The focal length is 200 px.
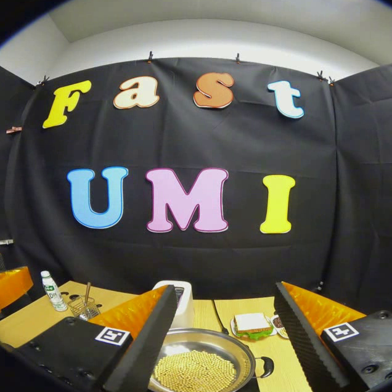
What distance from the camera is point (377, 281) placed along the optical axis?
1.855ft

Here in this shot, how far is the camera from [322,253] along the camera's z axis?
2.972 feet

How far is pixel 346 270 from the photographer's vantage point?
0.765m

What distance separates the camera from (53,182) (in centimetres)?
85.4

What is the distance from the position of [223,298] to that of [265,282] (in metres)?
0.240

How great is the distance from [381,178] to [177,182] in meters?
1.000

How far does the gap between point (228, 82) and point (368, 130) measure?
2.706ft

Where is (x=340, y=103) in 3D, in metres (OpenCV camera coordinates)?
(0.860, -0.661, 0.855)

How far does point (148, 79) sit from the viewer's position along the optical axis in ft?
3.065

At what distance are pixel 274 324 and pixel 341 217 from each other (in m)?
0.738

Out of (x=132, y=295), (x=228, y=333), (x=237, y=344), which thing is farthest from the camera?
(x=132, y=295)

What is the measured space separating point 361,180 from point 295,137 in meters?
0.444

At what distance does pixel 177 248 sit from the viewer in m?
0.918

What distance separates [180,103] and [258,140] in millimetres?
454

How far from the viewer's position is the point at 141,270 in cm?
92.1

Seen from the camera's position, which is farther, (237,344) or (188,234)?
(188,234)

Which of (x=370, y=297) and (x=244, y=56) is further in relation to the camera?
(x=244, y=56)

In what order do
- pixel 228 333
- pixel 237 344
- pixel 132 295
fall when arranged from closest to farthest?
pixel 237 344 → pixel 228 333 → pixel 132 295

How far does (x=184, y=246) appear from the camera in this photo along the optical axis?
91.7 centimetres

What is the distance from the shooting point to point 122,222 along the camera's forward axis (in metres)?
0.925

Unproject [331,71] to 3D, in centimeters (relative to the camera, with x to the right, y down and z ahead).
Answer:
(96.0, -108.5, 94.7)

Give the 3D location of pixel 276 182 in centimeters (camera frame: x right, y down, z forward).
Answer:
(38.5, -7.8, 91.3)

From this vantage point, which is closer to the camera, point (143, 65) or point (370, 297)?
point (370, 297)
